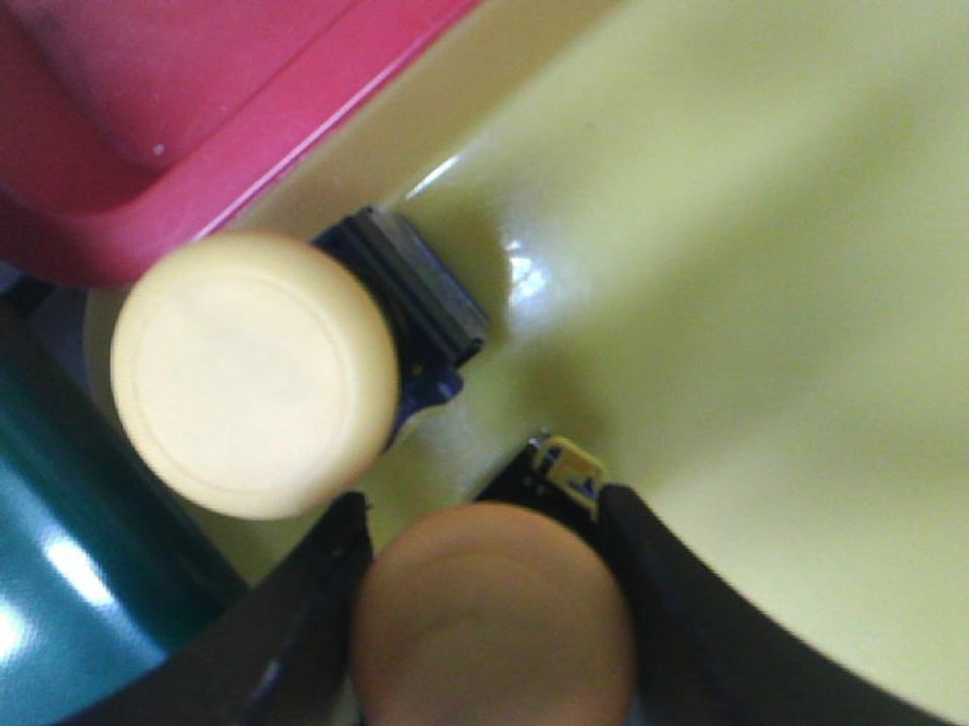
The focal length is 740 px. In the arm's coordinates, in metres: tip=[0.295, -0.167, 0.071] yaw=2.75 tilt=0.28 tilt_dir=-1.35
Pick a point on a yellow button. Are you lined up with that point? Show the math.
Yellow button: at (258, 386)
Where the gripper would land: (499, 550)
Gap right in the picture ≈ -0.027 m
Gap up in the picture ≈ 0.030 m
Picture right, in the arm's axes = (cos(yaw), sin(yaw)) = (cos(2.75), sin(2.75)) = (-0.924, 0.382)
Picture up, in the arm's axes = (-sin(yaw), cos(yaw)) = (-0.382, -0.924)
Move = gap right × picture right + gap up × picture up = -0.027 × (-0.924, 0.382) + 0.030 × (-0.382, -0.924) = (0.013, -0.038) m
Target = tip + move = (0.295, -0.167) + (0.013, -0.038) = (0.308, -0.205) m
Distance to move = √(0.013² + (-0.038)²) = 0.040 m
Lined up (within 0.02 m)? 0.040 ≥ 0.02, so no
